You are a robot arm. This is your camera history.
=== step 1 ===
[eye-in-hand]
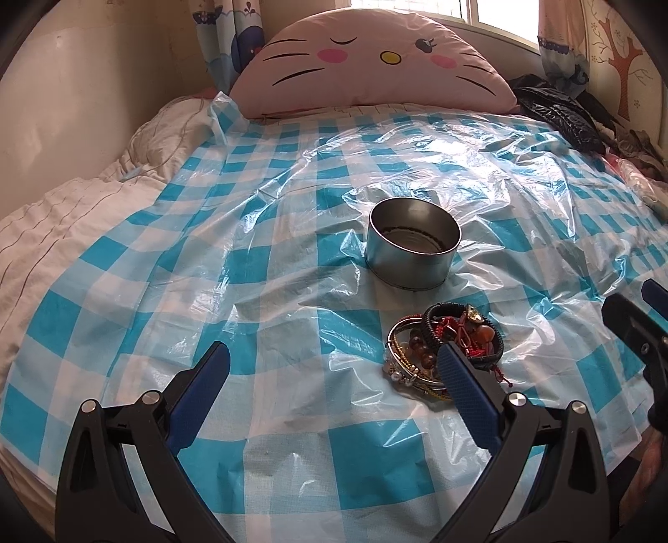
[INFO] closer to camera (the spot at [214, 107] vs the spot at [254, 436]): The spot at [254, 436].
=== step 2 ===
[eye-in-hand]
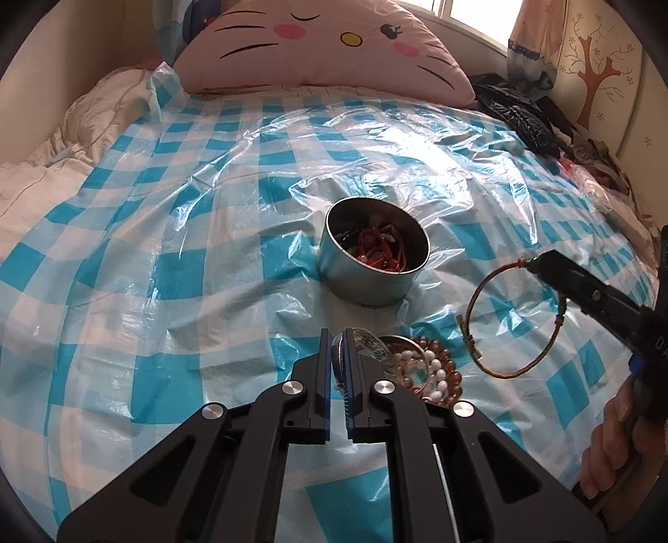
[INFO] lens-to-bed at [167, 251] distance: 22.0 centimetres.
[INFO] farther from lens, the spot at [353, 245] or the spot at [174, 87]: The spot at [174, 87].
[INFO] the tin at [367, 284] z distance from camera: 20.2 centimetres.
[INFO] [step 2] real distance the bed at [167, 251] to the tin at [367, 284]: 19.7 centimetres.
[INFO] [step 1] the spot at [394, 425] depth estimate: 13.1 centimetres.
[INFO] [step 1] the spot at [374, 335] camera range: 21.0 centimetres.
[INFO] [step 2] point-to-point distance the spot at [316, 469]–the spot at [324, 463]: 0.6 centimetres.
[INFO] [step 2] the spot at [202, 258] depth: 22.2 centimetres.
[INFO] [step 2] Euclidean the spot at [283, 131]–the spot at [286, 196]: 26.7 centimetres.
